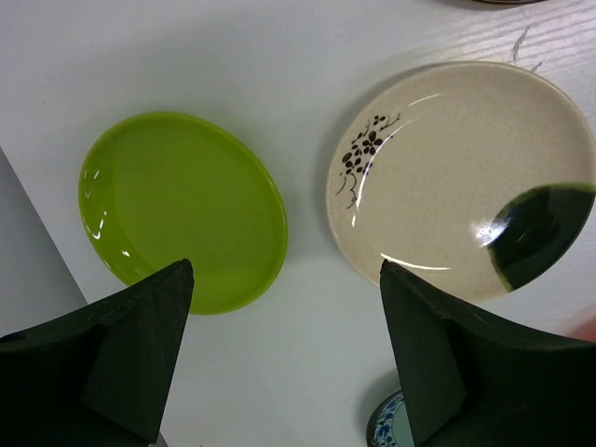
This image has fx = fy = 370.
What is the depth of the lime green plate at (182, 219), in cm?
25.1
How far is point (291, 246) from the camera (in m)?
0.262
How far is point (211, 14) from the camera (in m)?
0.209
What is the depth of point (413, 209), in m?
0.235
